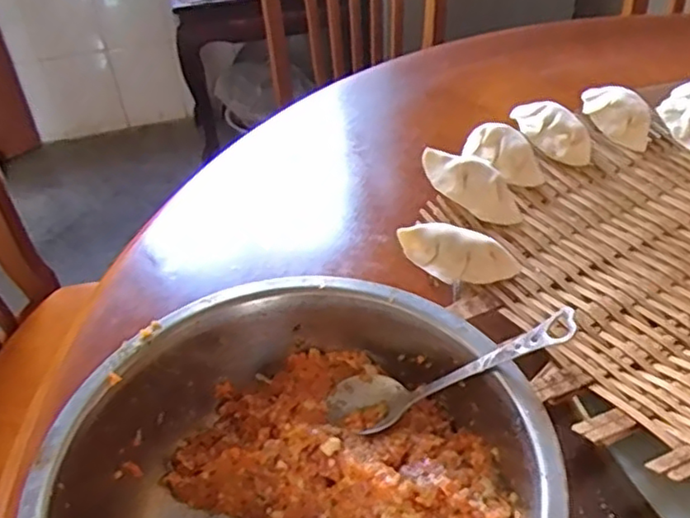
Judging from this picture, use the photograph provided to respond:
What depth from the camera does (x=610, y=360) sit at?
361 millimetres

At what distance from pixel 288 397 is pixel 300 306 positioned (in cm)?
5.4

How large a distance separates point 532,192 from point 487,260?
9.4cm

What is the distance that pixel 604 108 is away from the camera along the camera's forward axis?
0.532m

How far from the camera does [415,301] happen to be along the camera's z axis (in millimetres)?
365

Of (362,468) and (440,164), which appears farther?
(440,164)

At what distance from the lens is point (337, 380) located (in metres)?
0.386

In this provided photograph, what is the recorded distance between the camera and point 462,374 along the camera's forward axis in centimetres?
33.6

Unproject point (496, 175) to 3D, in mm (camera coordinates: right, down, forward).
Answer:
(107, -59, 457)

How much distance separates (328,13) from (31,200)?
1.089 meters

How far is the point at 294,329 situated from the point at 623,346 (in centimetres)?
19.2

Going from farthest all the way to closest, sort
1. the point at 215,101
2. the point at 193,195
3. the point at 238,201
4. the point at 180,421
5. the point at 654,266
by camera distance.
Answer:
the point at 215,101
the point at 238,201
the point at 193,195
the point at 654,266
the point at 180,421

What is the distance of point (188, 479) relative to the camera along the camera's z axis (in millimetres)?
363

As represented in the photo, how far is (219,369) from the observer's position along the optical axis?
38.7cm

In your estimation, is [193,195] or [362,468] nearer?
[362,468]

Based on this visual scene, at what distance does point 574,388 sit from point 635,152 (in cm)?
25.6

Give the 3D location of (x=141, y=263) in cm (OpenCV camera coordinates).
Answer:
(-16.4, 0.4, 52.2)

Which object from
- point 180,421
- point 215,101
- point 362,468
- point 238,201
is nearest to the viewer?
point 362,468

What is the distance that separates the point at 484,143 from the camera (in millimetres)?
497

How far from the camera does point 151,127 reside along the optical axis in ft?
7.103

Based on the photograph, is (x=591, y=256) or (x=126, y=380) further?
(x=591, y=256)

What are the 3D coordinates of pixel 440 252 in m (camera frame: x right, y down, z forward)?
(0.061, -0.004, 0.415)

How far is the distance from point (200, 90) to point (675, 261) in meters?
1.782
